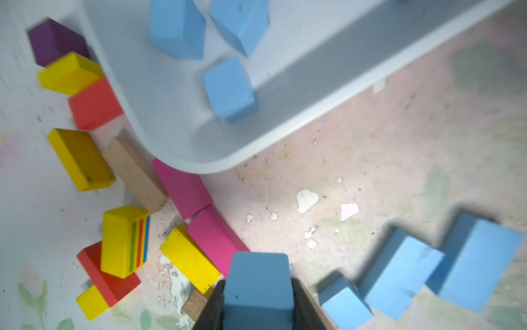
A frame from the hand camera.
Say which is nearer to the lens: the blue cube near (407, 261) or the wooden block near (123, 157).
The blue cube.

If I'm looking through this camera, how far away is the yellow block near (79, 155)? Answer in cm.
~18.5cm.

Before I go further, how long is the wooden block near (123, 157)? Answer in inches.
~3.2in.

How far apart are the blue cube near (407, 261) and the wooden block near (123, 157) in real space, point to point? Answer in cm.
~26.6cm.

